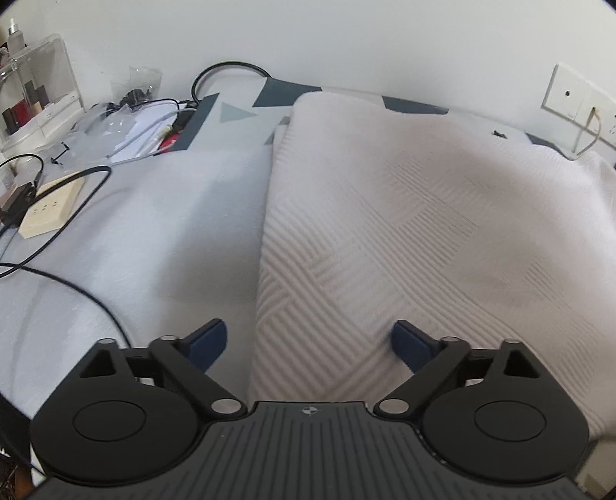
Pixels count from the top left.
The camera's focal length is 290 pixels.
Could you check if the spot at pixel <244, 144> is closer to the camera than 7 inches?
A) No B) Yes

A

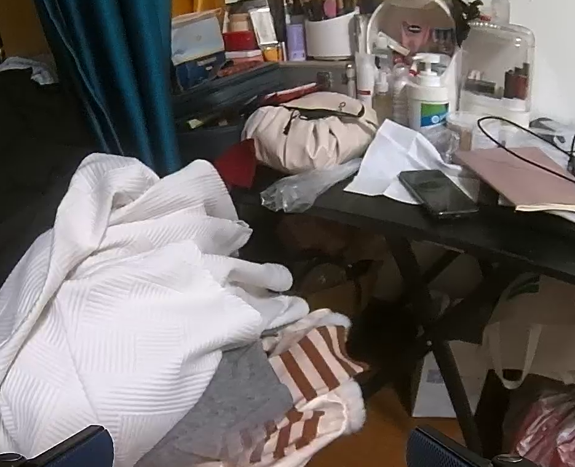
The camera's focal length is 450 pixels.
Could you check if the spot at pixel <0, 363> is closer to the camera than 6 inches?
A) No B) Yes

A

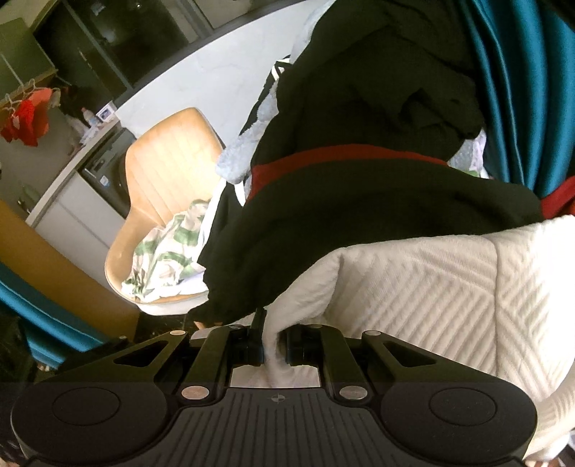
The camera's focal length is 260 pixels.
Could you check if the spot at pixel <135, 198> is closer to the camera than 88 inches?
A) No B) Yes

B

